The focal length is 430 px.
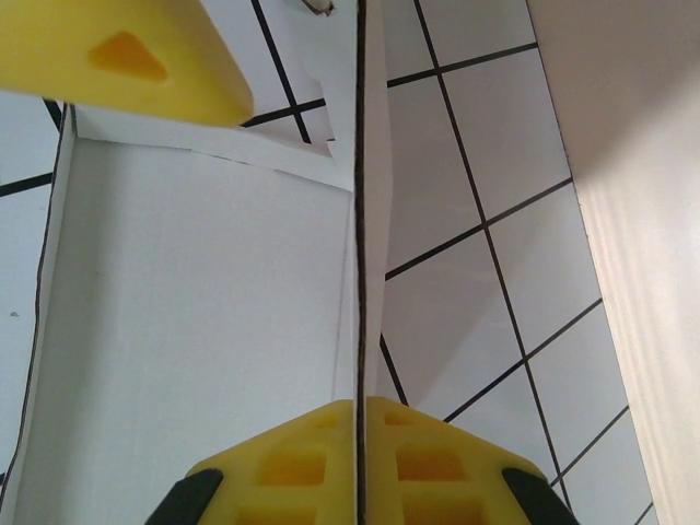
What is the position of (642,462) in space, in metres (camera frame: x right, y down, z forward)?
(0.255, 0.170, 0.372)

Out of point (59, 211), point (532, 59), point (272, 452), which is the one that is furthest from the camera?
point (532, 59)

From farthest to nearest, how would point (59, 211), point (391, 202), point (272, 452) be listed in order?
point (391, 202) → point (59, 211) → point (272, 452)

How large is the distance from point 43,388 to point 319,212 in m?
0.141

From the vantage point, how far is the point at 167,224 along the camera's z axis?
7.46 inches

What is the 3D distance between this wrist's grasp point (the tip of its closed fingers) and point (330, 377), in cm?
13.8

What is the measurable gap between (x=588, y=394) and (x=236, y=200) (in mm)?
304

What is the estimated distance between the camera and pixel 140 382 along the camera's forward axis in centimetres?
18.4

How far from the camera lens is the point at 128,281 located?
0.597 feet

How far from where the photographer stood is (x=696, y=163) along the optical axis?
25.6 centimetres

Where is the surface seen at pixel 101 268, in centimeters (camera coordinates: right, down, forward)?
(-10.3, 0.1, 17.7)

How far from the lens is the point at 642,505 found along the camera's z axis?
14.66 inches

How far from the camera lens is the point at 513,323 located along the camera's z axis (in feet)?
0.965

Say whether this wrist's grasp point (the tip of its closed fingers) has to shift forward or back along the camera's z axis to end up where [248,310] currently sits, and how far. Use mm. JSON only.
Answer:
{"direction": "forward", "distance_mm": 114}

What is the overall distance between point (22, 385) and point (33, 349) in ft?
0.046

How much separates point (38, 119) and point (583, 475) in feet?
1.343

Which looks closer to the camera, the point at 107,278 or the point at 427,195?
the point at 107,278

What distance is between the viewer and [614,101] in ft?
0.915

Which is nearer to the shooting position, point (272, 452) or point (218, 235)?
point (272, 452)

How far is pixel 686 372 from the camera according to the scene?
0.311m

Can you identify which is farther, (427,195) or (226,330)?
(427,195)

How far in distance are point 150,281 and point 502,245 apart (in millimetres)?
216

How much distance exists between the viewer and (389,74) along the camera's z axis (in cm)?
24.5

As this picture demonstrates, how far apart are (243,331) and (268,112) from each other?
0.352ft

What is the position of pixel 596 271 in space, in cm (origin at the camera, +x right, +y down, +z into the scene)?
(19.4, 0.4, 33.7)

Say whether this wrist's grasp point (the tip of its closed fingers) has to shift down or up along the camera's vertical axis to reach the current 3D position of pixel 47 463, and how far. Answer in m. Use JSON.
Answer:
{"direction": "down", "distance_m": 0.043}

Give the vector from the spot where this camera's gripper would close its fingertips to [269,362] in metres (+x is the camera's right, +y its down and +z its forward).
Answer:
(-0.041, 0.012, 0.119)
